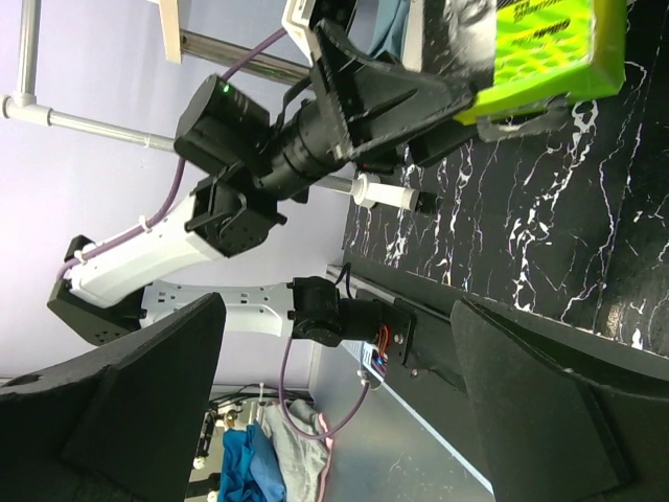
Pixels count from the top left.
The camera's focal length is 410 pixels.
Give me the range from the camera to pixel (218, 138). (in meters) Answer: 0.313 m.
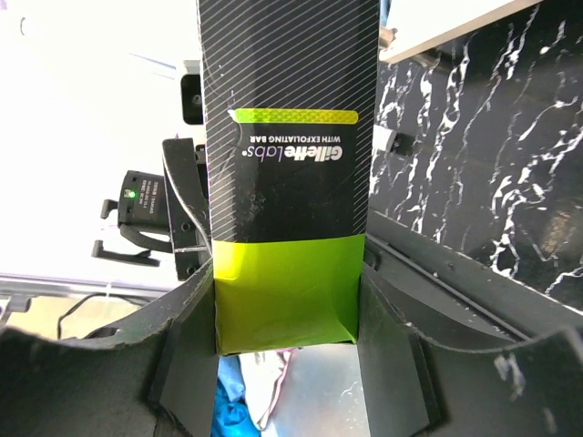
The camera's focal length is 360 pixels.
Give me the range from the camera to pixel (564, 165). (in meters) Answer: 0.276 m.
